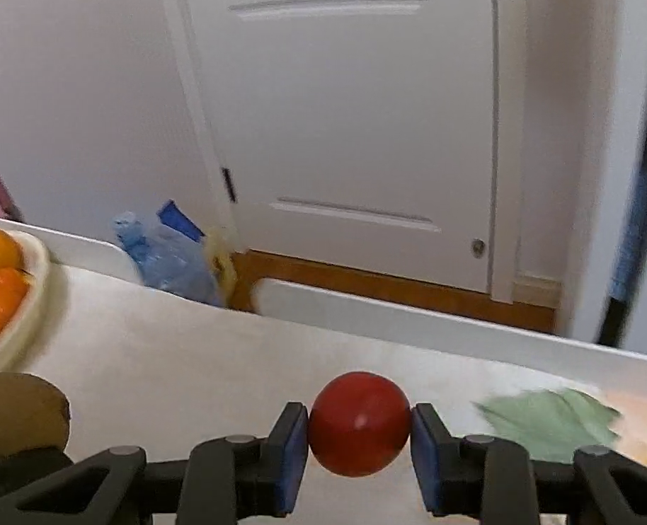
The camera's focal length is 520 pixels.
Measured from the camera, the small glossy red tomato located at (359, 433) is 13.0 cm away.
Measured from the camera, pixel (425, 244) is 135.6 cm away.
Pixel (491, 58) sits 97.6 cm from the camera.
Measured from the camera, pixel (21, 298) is 34.0 cm away.
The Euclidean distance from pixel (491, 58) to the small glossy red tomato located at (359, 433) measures 101.7 cm.
